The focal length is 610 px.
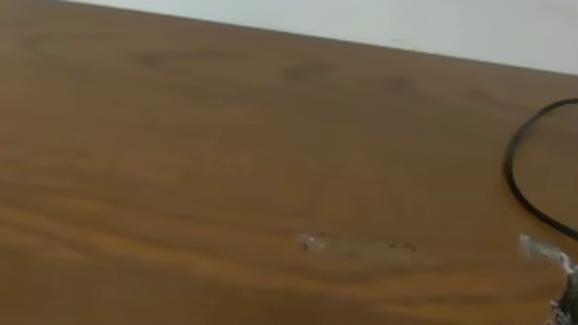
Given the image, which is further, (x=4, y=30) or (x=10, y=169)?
(x=4, y=30)

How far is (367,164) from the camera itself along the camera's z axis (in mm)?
443

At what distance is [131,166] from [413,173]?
0.199m

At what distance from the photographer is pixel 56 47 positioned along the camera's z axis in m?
0.520

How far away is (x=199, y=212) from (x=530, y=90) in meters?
0.368

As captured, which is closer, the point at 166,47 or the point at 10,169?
the point at 10,169

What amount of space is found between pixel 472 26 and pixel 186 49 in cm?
28.5

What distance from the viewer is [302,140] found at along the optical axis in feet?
1.494

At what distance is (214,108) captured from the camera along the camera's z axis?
18.70 inches

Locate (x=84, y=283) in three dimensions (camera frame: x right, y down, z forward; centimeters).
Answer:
(-10.7, 6.3, 31.4)

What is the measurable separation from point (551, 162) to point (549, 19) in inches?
7.44

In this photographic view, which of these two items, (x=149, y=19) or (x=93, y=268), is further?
(x=149, y=19)

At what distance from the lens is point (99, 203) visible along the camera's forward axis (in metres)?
0.364

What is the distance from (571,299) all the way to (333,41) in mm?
540

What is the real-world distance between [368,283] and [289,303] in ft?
0.165

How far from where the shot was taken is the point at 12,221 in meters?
0.340

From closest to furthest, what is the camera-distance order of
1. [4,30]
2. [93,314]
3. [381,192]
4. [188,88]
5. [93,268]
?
[93,314], [93,268], [381,192], [188,88], [4,30]

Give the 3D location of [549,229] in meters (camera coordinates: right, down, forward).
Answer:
(0.170, 0.043, 0.414)

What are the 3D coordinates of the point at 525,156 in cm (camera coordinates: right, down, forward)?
(18.2, -0.5, 48.4)

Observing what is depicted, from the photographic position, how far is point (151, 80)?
49.7cm

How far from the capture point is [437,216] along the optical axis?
406 mm

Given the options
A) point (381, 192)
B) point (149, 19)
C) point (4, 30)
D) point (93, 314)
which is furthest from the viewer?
point (149, 19)

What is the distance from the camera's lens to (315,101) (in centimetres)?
50.7
